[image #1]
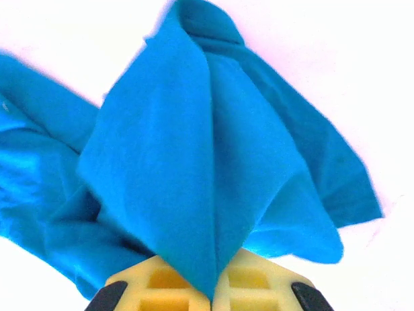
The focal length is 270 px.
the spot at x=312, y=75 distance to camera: 23 centimetres
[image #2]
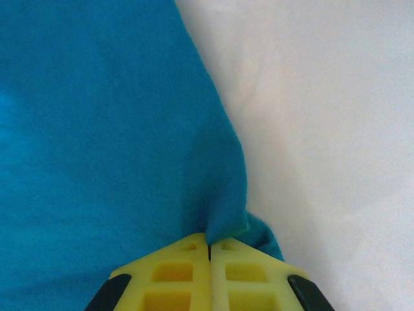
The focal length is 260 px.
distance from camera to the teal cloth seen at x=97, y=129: 9 centimetres
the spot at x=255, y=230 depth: 9 centimetres
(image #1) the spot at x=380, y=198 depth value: 22 centimetres
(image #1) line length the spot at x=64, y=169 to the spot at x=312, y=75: 25 centimetres
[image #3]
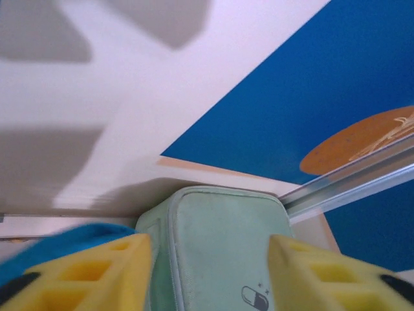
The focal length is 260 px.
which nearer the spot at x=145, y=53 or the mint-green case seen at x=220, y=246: the spot at x=145, y=53
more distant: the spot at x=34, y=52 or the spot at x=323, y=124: the spot at x=323, y=124
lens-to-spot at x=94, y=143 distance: 19 centimetres
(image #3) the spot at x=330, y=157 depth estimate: 31 centimetres
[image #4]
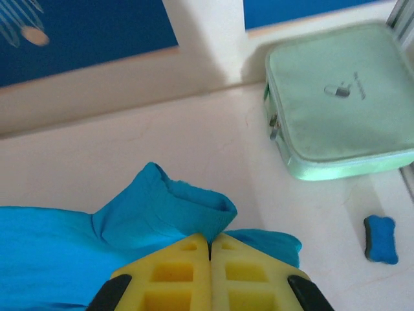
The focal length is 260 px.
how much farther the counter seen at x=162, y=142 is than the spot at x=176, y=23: 12 centimetres
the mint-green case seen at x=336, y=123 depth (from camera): 40 centimetres
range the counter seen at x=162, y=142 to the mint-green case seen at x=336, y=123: 34 centimetres
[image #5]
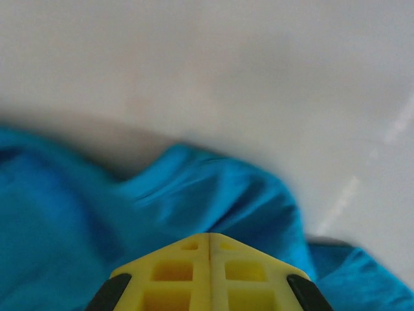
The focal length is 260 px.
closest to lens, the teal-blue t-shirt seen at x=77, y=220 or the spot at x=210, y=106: the spot at x=210, y=106
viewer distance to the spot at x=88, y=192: 17 centimetres
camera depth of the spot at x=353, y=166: 15 centimetres
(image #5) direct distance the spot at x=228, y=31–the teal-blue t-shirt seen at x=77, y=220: 16 centimetres
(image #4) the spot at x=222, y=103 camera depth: 56 centimetres
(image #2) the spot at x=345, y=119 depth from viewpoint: 8 centimetres
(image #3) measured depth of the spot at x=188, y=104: 17 centimetres
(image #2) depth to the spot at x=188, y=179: 9 centimetres
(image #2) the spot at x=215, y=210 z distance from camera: 9 centimetres
